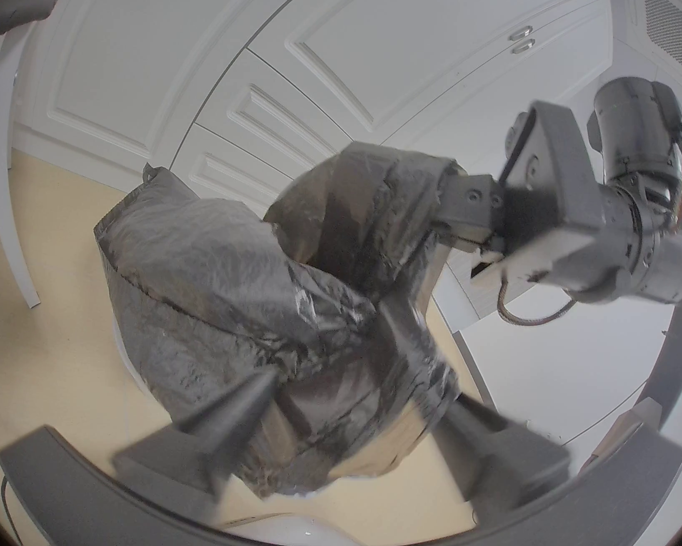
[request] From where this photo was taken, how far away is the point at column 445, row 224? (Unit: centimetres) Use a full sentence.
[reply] Seen from the camera, the point at column 445, row 224 lies at a depth of 9.1 cm.
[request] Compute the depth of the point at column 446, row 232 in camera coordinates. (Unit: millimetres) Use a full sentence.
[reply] The point at column 446, row 232 has a depth from the camera of 96 mm.
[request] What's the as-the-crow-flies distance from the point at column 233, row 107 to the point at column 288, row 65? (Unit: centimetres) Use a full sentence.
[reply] A straight line from the point at column 233, row 107 to the point at column 288, row 65 would be 13.9 cm long.
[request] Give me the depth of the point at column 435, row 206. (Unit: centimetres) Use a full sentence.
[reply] The point at column 435, row 206 appears at a camera distance of 8.6 cm.
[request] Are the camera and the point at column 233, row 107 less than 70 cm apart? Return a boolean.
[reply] True
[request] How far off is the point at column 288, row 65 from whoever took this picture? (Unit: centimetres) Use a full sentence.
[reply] Seen from the camera, the point at column 288, row 65 lies at a depth of 30.1 cm.
